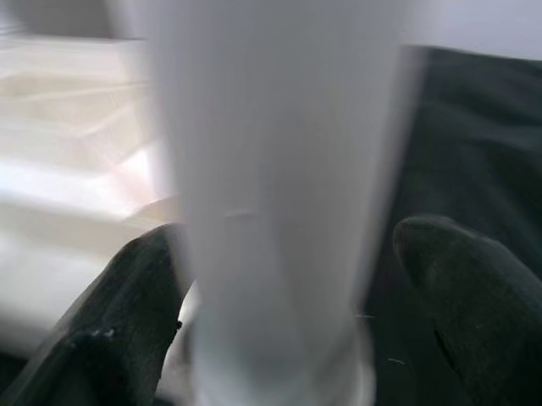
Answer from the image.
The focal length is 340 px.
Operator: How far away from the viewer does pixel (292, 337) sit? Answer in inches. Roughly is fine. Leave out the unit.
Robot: 3
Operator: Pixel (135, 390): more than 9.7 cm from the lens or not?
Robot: nope
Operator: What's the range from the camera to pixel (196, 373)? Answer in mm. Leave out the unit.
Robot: 83
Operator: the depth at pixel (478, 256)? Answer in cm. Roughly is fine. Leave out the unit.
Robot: 7
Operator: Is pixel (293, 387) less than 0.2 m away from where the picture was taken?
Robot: yep
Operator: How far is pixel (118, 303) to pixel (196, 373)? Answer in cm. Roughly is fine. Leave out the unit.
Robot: 3
